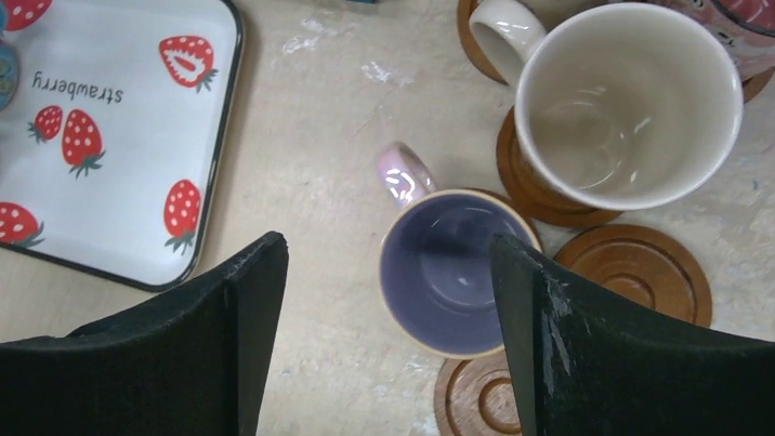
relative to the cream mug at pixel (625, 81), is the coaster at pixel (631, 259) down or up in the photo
down
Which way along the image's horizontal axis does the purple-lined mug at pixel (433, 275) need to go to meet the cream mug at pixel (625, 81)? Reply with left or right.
right
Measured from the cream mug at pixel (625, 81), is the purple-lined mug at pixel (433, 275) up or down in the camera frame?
down
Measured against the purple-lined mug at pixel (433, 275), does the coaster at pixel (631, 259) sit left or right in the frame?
right
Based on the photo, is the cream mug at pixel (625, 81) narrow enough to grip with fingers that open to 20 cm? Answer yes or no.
yes
